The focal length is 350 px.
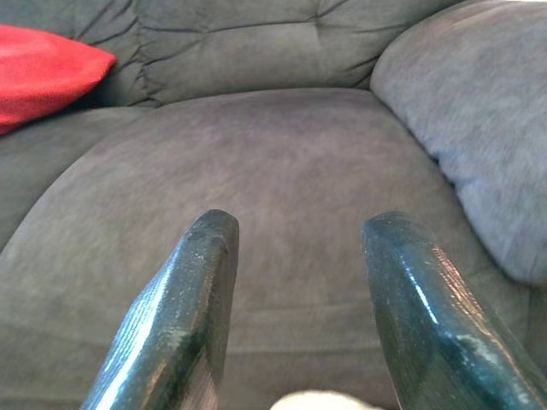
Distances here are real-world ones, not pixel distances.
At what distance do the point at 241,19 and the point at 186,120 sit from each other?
295 mm

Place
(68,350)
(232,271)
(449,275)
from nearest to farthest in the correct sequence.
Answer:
(449,275) < (232,271) < (68,350)

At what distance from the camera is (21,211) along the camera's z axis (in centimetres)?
41.3

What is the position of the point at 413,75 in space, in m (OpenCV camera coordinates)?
(0.193, -0.180, 0.480)

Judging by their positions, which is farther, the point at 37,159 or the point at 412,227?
the point at 37,159

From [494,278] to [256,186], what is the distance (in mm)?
221

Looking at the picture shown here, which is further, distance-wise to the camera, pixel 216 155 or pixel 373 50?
pixel 373 50

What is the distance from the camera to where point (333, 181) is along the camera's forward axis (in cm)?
34.5

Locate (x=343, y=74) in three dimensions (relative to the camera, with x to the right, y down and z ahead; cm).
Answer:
(13.1, -25.0, 66.3)

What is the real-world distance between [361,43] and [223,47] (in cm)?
27.0

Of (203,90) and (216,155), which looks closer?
(216,155)

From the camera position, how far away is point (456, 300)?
5.9 centimetres

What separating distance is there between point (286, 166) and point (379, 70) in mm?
368

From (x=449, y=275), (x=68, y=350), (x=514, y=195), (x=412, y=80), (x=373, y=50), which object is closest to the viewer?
(x=449, y=275)

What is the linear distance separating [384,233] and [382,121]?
41.0 centimetres

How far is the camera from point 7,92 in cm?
54.7

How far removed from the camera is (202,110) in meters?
0.547

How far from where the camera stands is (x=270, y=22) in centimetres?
66.3

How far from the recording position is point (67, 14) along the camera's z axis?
2.350ft

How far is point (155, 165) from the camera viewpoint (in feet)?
1.326

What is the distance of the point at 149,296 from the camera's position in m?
0.062

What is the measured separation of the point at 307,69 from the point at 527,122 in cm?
46.8

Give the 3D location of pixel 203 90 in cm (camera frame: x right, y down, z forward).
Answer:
(-14.8, -23.6, 71.2)
